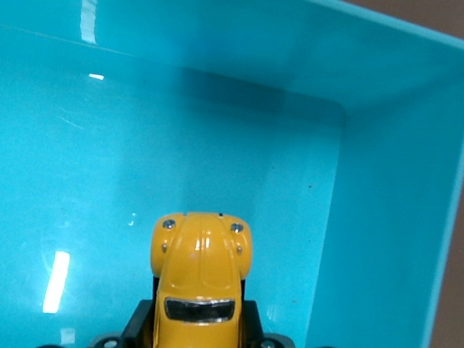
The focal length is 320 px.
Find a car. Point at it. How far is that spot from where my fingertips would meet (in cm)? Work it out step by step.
Where the fingertips would meet: pixel (199, 319), depth ≈ 16.4 cm
Car: pixel (199, 309), depth ≈ 13.1 cm
Forward = object depth − fingertip depth = 13.1 − 16.4 = -3.3 cm
Right of the fingertips ≈ 0.2 cm
Down from the fingertips ≈ -1.6 cm
Distance = √(forward² + right² + down²) = √((-3.3)² + 0.2² + (-1.6)²) = 3.7 cm
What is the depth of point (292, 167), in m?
0.258
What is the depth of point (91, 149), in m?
0.223
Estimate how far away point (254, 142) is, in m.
0.249
